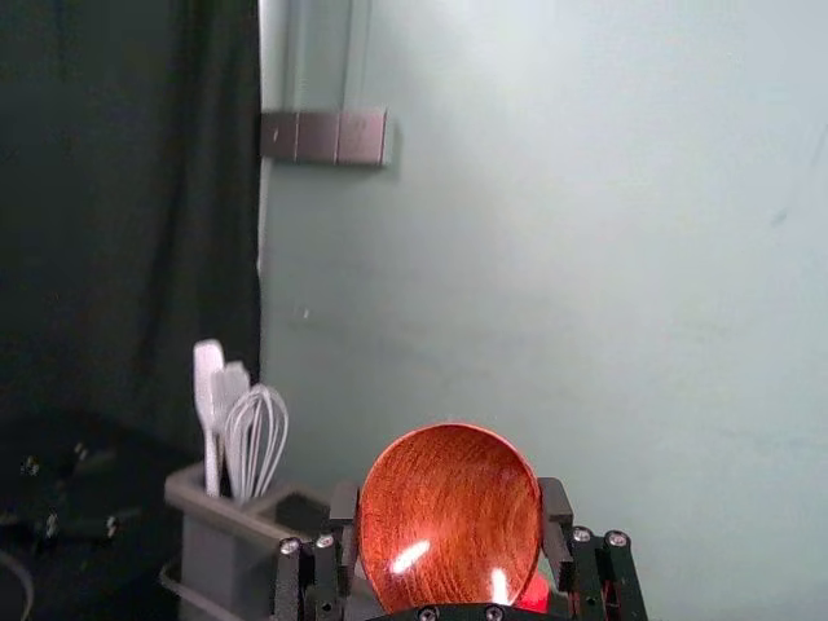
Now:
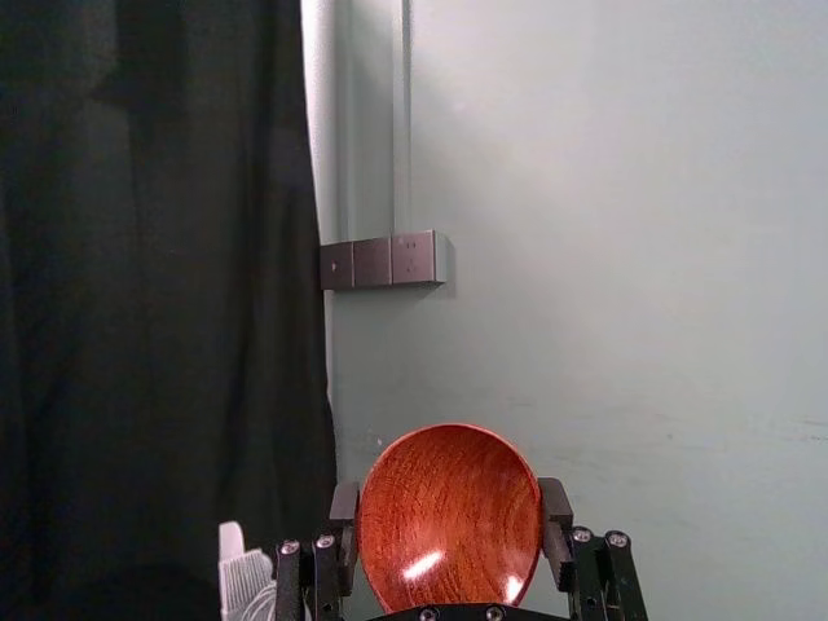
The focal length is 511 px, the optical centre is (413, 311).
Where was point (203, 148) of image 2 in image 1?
out of view
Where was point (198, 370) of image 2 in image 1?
[125, 224]
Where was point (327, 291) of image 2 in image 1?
[266, 158]
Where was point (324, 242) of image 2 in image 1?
[266, 108]
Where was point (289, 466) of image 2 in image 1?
[214, 330]
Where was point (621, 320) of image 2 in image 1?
[548, 222]
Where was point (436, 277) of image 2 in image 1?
[382, 160]
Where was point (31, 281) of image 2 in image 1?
out of view
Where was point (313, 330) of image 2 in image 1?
[248, 199]
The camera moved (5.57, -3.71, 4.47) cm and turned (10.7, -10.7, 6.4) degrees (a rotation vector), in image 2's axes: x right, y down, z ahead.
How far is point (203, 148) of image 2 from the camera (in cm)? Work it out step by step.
Same point in image 1: out of view, so can't triangulate
Depth by eye: about 88.6 cm
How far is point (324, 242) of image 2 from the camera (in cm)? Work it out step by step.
Same point in image 1: (266, 108)
Lens distortion: small
Corrected for the turn = (266, 108) rotated by (-10.7, 10.7, -6.4) degrees = (355, 228)
Parallax in x = 355 - 324 = 31 px
Pixels from centre = 355 - 413 = -58 px
Depth = (focal length * move right - pixels from centre * move ahead) / parallax = (511 * 5.57 - (-58) * 4.47) / 31 = (2846.27 - (-259.26)) / 31 = 3105.53 / 31 = 100.2 cm
